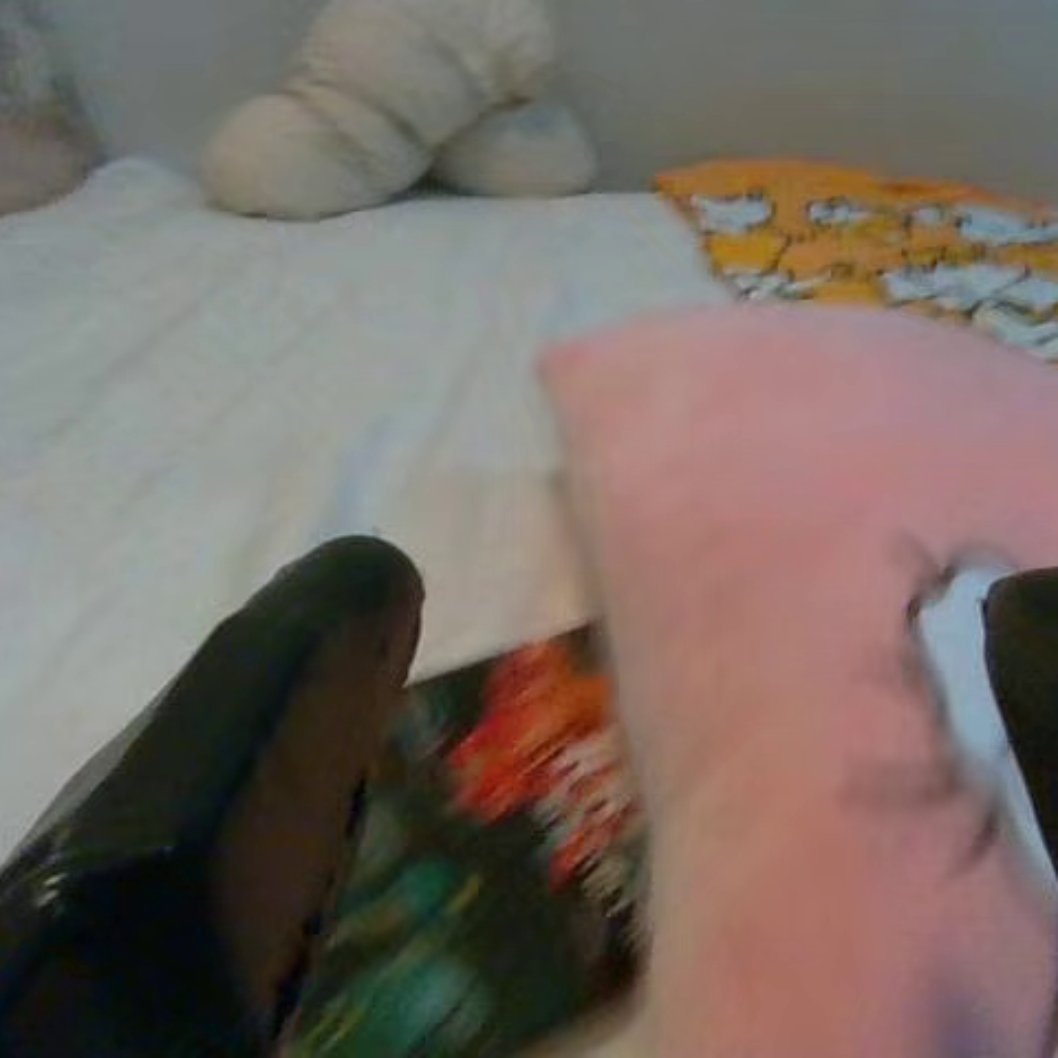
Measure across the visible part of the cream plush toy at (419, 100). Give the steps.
Actual size ~ 37.6 cm
Opposite edges: (225, 119), (545, 88)
Size in the image = sqrt((545 - 225)**2 + (119 - 88)**2) = 321 px
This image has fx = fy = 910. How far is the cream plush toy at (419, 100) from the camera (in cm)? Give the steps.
Distance from the camera = focal length * actual size / size in the image = 910 * 37.6 / 321 = 106.6 cm
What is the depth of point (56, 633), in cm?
37.7
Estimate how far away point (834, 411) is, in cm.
30.8
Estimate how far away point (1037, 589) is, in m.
0.097
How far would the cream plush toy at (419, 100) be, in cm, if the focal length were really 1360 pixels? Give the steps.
Distance from the camera = focal length * actual size / size in the image = 1360 * 37.6 / 321 = 159.3 cm
